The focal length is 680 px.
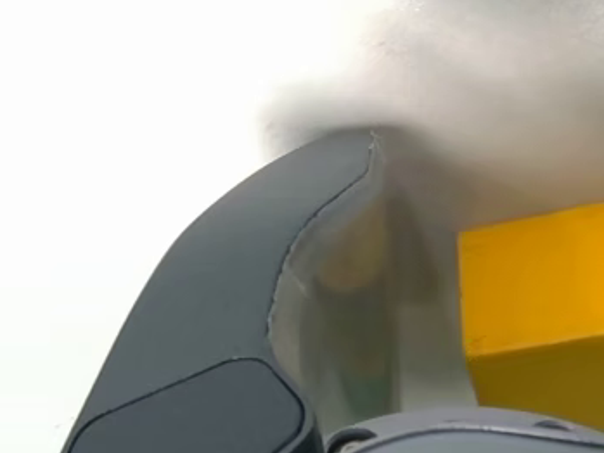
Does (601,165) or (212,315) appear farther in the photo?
(601,165)

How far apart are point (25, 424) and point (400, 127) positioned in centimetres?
15.0

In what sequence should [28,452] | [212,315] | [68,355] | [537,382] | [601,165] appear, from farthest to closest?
[28,452] → [68,355] → [601,165] → [537,382] → [212,315]

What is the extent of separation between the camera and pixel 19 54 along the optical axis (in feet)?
0.470

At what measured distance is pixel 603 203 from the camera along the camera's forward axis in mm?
138

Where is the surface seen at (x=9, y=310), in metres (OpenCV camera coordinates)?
(-0.076, 0.022, 0.186)

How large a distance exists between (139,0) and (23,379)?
12.0 cm

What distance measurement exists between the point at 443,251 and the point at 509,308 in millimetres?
35

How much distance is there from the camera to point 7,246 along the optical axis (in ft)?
0.569

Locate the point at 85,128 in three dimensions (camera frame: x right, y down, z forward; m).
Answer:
(-0.046, -0.021, 0.151)

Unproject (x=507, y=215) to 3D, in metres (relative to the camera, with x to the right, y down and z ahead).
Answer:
(0.046, -0.002, 0.146)

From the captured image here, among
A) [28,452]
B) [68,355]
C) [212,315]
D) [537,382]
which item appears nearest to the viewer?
[212,315]

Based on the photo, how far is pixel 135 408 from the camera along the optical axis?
0.246ft

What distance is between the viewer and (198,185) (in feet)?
0.507

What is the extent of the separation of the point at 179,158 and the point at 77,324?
6.2 centimetres

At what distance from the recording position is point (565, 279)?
12.2cm

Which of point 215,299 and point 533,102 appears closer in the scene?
point 215,299

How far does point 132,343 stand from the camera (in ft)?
0.274

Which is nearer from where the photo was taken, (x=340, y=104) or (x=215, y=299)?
(x=215, y=299)

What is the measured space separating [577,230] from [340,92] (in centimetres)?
5.6

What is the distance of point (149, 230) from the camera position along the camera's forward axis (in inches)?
6.45

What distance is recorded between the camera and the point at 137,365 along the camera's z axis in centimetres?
8.0
